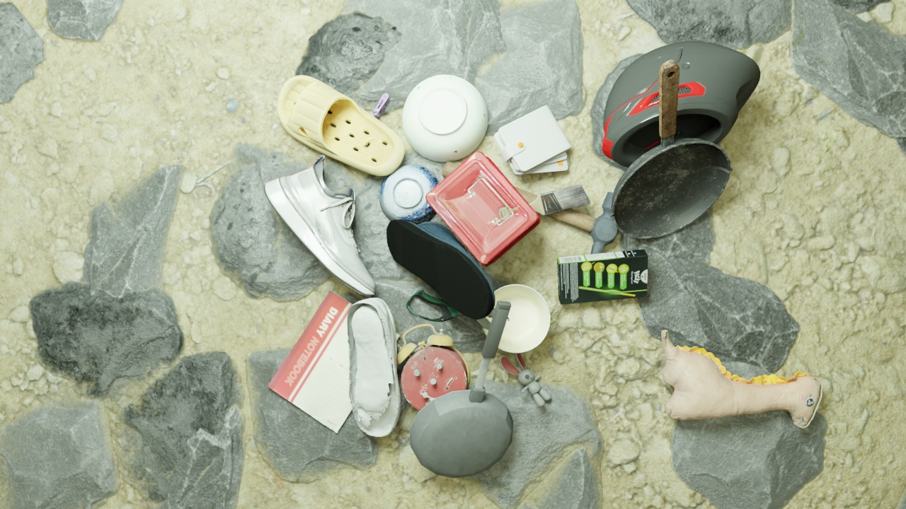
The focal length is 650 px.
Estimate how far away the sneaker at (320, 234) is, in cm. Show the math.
Edge pixels: (275, 178), (373, 295)
Physical size across the line of sight ≈ 26.4 cm
Apparent size = √((373 − 275)² + (295 − 178)²) = 153 px
Distance from the camera = focal length × physical size ÷ apparent size = 650 × 26.4 ÷ 153 = 112.2 cm
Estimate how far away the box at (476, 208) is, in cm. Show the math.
Edge pixels: (450, 173), (513, 246)
Physical size across the line of sight ≈ 16.0 cm
Apparent size = √((513 − 450)² + (246 − 173)²) = 96 px
Distance from the camera = focal length × physical size ÷ apparent size = 650 × 16.0 ÷ 96 = 108.3 cm
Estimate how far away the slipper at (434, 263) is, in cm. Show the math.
Edge pixels: (389, 221), (494, 305)
Physical size across the line of sight ≈ 22.2 cm
Apparent size = √((494 − 389)² + (305 − 221)²) = 134 px
Distance from the camera = focal length × physical size ÷ apparent size = 650 × 22.2 ÷ 134 = 107.7 cm
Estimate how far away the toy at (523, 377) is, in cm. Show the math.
Edge pixels: (504, 356), (543, 407)
Physical size across the line of sight ≈ 11.2 cm
Apparent size = √((543 − 504)² + (407 − 356)²) = 64 px
Distance from the camera = focal length × physical size ÷ apparent size = 650 × 11.2 ÷ 64 = 113.7 cm
